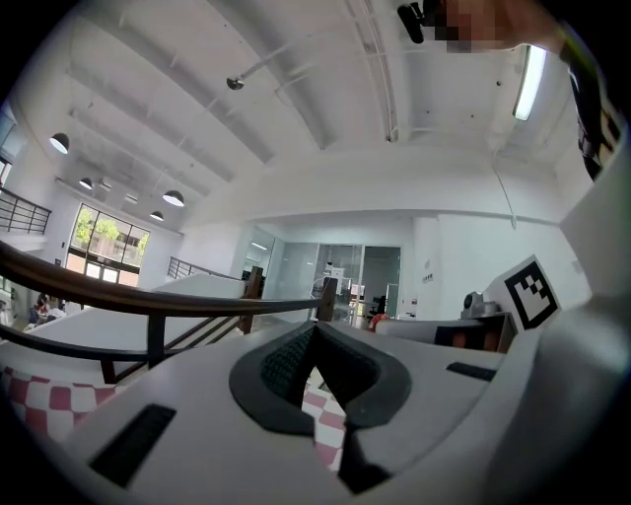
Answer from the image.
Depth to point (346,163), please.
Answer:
approximately 2.23 m
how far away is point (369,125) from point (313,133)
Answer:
approximately 0.96 m
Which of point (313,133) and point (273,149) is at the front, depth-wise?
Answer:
point (313,133)
